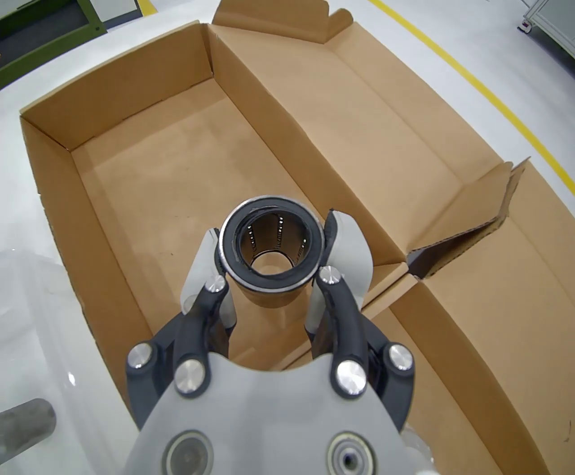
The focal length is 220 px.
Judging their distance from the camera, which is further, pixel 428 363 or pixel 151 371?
pixel 428 363

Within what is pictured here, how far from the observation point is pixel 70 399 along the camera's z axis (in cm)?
10.3

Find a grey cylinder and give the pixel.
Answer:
(22, 423)

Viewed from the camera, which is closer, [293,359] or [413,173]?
[293,359]

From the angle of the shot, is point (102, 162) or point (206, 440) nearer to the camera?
point (206, 440)

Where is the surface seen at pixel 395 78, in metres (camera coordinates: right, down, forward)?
(0.168, -0.214, 0.303)

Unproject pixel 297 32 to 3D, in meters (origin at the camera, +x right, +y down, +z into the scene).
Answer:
(0.023, -0.268, 0.288)

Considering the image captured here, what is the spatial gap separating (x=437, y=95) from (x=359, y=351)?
1.219 feet

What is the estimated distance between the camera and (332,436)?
0.046 m

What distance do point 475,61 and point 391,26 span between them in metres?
0.608

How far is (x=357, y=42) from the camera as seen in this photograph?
1.054 feet

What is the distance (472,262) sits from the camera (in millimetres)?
174

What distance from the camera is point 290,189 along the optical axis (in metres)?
0.239

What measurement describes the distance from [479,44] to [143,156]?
2.274 metres

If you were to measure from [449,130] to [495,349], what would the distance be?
270 mm

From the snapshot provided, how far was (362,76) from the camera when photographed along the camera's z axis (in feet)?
1.030

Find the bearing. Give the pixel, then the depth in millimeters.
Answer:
(274,208), 114 millimeters

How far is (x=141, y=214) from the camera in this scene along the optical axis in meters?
0.228

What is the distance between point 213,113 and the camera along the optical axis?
265 millimetres
